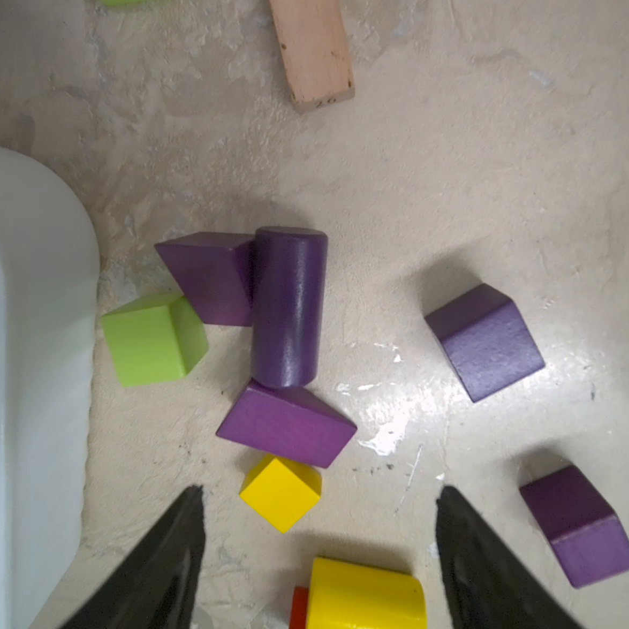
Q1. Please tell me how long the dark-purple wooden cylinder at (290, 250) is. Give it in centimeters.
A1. approx. 6.1 cm

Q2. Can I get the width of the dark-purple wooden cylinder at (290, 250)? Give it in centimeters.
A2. approx. 2.8 cm

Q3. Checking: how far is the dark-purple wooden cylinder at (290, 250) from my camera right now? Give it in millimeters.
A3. approx. 134 mm

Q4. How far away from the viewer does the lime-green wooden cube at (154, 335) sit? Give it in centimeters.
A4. approx. 14.7 cm

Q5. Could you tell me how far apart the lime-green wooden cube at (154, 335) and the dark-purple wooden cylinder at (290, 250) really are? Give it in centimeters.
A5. approx. 6.5 cm

